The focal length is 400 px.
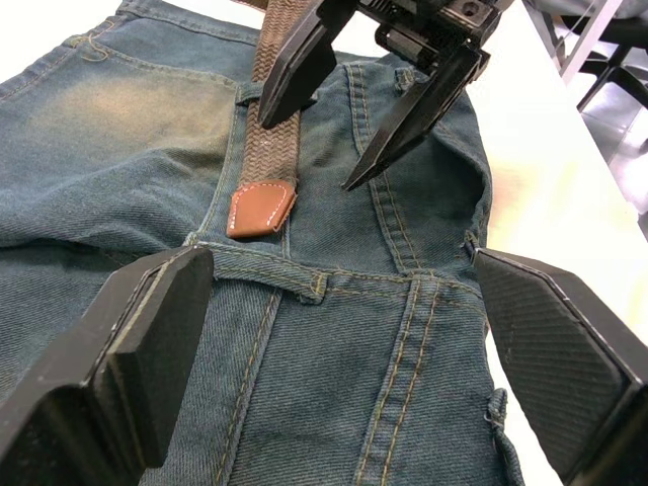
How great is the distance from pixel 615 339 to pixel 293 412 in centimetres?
11.9

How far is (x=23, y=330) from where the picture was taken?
0.500 ft

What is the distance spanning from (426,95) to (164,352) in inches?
5.89

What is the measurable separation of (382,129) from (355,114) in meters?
0.09

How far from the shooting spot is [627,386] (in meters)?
0.06

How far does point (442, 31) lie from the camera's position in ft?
0.58

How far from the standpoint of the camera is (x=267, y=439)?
5.74 inches

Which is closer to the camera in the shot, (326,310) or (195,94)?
(326,310)

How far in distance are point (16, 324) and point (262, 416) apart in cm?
10.2

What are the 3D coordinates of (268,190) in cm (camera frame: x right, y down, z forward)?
(-3.0, -2.7, 21.2)

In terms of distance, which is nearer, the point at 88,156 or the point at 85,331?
the point at 85,331

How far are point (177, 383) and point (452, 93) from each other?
15.9cm

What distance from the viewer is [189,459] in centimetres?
13.8

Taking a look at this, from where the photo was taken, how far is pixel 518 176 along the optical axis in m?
0.28

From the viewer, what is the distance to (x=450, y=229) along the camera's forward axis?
216 mm

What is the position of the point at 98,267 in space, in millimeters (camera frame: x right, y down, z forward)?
(-99, 11, 173)

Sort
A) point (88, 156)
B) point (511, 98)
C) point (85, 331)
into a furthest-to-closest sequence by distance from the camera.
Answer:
point (511, 98) > point (88, 156) > point (85, 331)

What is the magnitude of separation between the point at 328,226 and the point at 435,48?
9.8 cm

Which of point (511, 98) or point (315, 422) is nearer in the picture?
point (315, 422)

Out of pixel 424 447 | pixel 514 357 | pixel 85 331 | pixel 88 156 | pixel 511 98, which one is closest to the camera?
pixel 85 331

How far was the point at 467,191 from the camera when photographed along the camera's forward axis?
236 mm

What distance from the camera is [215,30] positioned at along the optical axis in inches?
12.82

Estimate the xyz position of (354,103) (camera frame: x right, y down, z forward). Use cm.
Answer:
(2.0, -9.2, 26.6)
